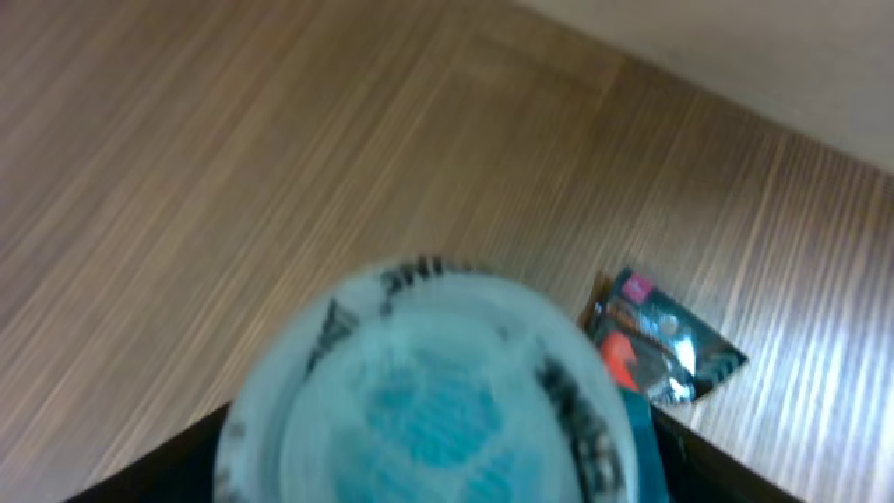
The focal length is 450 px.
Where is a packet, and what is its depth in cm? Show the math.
Pixel: (668, 356)
Opposite edges: (596, 303), (709, 390)
Apparent size = √((709 - 596)² + (390 - 303)²) = 143 px
Actual size ≈ 8.0 cm
Depth = focal length × actual size / apparent size = 450 × 8.0 / 143 = 25.2 cm
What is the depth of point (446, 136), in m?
0.29
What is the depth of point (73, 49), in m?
0.30
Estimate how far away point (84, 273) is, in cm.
26.3
